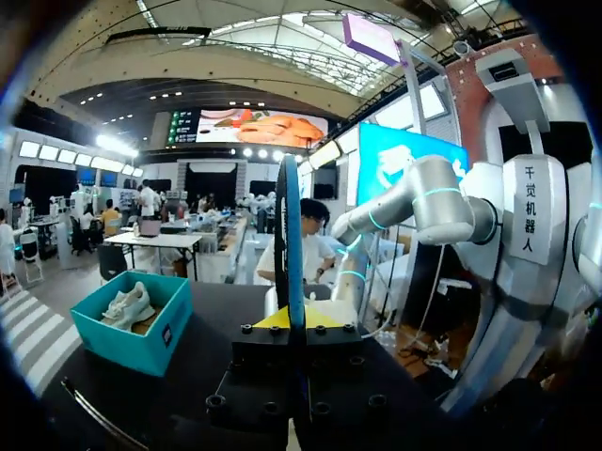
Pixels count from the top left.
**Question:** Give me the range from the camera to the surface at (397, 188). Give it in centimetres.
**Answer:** I'd estimate 43 cm.

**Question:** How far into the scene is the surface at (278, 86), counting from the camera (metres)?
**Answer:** The depth is 4.67 m.

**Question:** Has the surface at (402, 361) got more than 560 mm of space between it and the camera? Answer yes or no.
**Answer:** yes

